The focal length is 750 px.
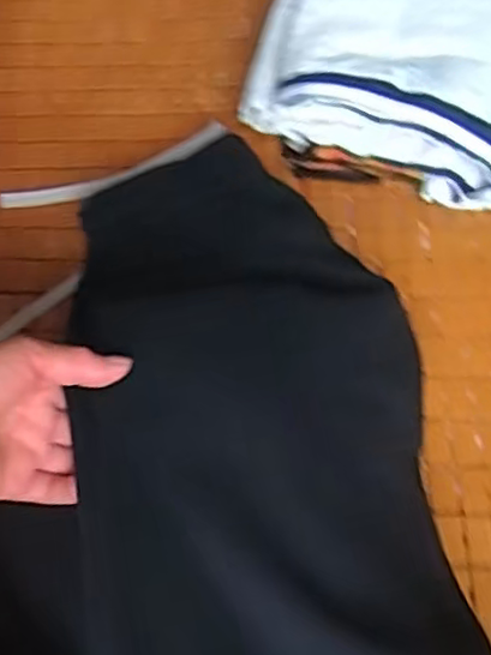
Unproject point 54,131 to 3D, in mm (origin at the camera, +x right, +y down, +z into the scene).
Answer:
(-189, -194, 728)

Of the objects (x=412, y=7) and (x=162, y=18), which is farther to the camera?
(x=162, y=18)

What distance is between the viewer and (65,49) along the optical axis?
783 mm

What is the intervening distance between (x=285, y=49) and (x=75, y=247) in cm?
24.4

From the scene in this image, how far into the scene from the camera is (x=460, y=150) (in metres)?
0.59

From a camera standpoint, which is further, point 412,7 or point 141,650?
point 412,7

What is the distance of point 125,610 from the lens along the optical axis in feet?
1.10

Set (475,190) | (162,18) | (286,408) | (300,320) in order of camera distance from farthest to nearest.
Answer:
1. (162,18)
2. (475,190)
3. (300,320)
4. (286,408)

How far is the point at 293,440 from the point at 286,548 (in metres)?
0.07

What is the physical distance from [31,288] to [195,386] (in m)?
0.26

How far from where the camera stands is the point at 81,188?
2.216 feet

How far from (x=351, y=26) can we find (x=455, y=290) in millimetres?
237

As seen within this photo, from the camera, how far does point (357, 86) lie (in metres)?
0.58

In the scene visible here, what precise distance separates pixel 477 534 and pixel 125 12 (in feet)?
2.08

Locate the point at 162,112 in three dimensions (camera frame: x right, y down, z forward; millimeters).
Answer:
(-82, -213, 733)

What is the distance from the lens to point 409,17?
627 mm

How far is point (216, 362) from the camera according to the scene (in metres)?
0.44

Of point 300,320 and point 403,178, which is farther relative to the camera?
point 403,178

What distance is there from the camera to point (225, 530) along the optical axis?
370mm

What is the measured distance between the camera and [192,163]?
62.2cm

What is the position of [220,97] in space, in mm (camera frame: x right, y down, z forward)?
(-25, -225, 728)

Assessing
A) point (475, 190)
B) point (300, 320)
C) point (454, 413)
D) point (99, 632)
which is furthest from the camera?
point (475, 190)

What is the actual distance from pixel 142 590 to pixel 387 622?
119mm
